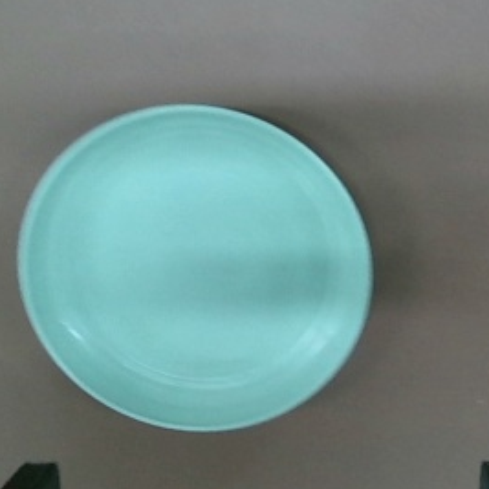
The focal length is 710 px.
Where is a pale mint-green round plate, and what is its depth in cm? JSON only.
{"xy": [195, 257], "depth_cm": 42.2}
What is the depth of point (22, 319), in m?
0.434
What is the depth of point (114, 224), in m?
0.415
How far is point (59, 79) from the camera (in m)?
0.396
